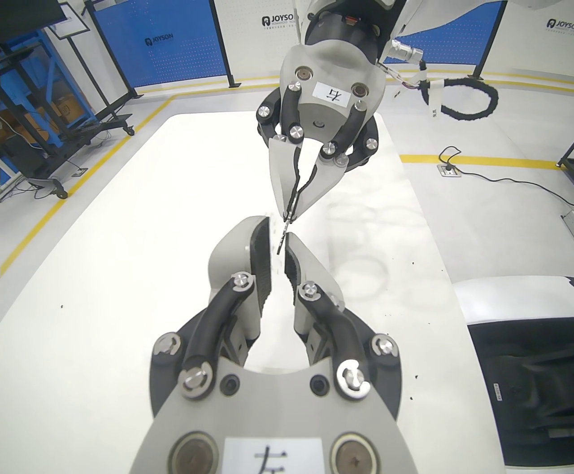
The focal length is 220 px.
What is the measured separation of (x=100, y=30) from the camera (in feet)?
7.797

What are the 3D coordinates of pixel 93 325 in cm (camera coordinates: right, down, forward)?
(-22.7, 10.8, 24.9)

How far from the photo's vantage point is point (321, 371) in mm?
63

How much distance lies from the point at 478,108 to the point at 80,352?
296.5 centimetres

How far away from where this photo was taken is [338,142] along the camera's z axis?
6.17 inches

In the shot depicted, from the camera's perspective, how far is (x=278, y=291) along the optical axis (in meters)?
0.262

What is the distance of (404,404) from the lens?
0.187 m

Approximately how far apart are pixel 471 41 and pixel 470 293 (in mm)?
3237

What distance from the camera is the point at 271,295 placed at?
25.9 cm

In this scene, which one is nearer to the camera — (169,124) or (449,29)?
(169,124)

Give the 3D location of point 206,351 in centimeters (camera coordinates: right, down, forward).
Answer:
(-2.2, 3.5, 6.5)

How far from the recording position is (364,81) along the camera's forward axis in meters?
0.160

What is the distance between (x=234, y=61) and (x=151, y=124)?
1.344 metres

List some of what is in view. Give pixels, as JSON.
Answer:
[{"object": "key", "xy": [284, 233]}]

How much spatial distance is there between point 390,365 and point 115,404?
0.269m

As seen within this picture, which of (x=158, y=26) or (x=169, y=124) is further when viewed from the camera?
(x=158, y=26)

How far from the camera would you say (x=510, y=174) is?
1.282 meters

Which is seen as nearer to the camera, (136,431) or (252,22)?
(136,431)
